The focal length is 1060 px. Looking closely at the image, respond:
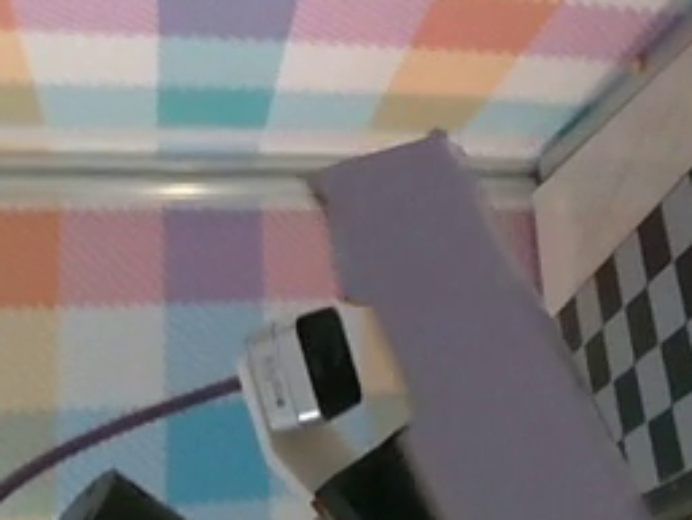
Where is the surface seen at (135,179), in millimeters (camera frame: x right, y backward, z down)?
(-182, -975, -72)

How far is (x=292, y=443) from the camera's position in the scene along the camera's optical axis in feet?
1.353

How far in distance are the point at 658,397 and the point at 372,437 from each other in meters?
0.298

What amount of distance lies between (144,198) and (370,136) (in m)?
0.211

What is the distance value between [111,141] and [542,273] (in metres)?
0.398

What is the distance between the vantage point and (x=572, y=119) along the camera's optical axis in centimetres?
91.6

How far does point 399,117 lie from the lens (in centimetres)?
90.3

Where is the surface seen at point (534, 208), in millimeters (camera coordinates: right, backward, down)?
(188, -1038, -51)

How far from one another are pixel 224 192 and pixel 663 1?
450mm

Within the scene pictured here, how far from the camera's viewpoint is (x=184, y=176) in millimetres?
980

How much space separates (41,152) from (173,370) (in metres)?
0.219

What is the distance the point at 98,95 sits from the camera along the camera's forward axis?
0.838 meters

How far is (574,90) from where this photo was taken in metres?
0.854

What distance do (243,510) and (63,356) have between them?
0.202 meters

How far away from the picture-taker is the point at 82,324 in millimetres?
958

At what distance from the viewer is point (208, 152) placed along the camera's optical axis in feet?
3.182

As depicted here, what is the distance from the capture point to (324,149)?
3.218 feet

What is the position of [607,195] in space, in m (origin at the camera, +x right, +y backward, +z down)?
(0.209, -0.826, -0.052)
